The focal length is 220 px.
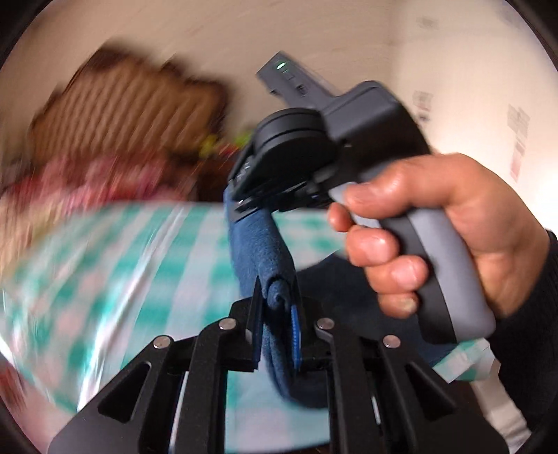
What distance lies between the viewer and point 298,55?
1.159 meters

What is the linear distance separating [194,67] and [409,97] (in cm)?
158.7

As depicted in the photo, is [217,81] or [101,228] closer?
[101,228]

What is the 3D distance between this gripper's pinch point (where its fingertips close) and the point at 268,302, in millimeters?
31

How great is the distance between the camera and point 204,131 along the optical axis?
1.304m

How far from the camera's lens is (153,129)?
4.000 ft

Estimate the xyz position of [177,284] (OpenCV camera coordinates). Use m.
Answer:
(-0.178, 0.096, 0.343)

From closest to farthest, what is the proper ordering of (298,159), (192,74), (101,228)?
1. (298,159)
2. (101,228)
3. (192,74)

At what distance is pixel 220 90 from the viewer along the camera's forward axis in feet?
3.900

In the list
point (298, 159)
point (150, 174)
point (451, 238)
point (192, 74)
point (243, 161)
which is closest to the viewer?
point (451, 238)

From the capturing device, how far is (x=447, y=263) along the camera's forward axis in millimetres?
69

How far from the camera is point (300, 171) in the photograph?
0.366ft

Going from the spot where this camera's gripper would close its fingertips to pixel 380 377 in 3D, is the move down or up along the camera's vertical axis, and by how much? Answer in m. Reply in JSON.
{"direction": "down", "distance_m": 0.020}

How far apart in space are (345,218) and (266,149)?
5.5 centimetres

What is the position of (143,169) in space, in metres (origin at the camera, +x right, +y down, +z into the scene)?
(-0.720, -0.319, 0.960)

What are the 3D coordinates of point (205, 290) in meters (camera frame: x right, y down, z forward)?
(-0.123, 0.103, 0.342)

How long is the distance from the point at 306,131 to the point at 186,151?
1.495m

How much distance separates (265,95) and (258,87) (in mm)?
85

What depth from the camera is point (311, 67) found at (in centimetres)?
122.0

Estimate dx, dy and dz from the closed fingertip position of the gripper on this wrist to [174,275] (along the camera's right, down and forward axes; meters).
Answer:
(-0.192, 0.051, 0.230)

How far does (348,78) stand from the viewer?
1.280 metres

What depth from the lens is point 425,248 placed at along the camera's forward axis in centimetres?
7.8

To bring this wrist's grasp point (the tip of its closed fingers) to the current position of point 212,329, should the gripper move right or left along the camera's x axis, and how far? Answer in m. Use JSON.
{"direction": "left", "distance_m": 0.025}

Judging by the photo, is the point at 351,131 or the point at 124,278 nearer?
the point at 351,131

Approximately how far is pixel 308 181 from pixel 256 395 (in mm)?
238

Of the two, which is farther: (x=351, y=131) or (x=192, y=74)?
(x=192, y=74)

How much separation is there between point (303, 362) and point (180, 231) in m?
0.494
